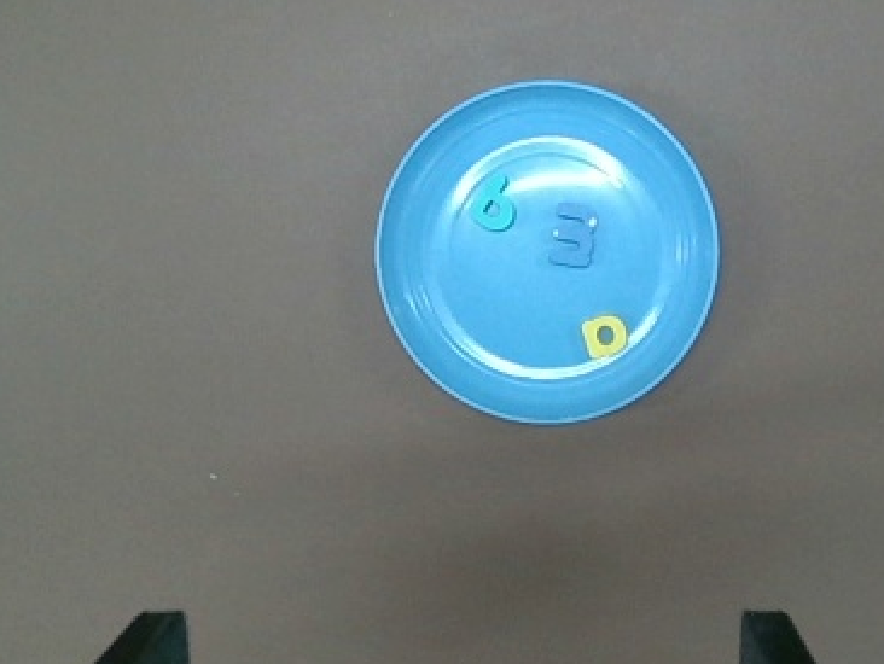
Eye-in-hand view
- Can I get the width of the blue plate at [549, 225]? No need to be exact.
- 20 centimetres.
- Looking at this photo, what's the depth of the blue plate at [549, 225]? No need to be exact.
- 55 centimetres.
